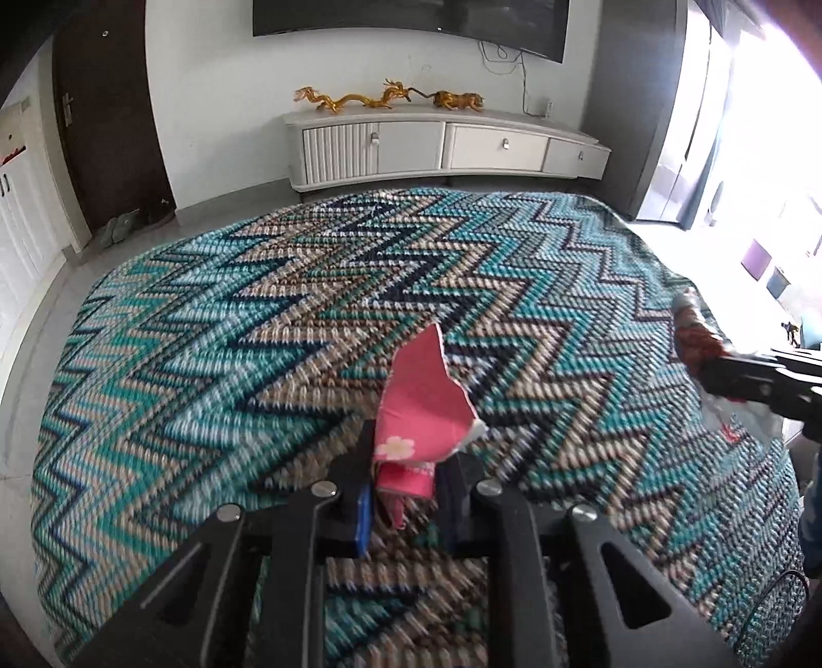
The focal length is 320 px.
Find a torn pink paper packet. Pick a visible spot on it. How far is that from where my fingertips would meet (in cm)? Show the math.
Where the fingertips would meet: pixel (406, 428), depth: about 13.1 cm
Torn pink paper packet: pixel (419, 406), depth: about 10.1 cm
Forward = object depth - fingertip depth = 10.1 - 13.1 = -3.0 cm
Right of the fingertips: about 0.4 cm
Down from the fingertips: about -1.5 cm
Distance = sqrt(forward^2 + right^2 + down^2) = sqrt((-3.0)^2 + 0.4^2 + (-1.5)^2) = 3.4 cm
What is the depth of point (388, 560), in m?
0.099
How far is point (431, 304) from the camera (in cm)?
18.4
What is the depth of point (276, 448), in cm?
12.4
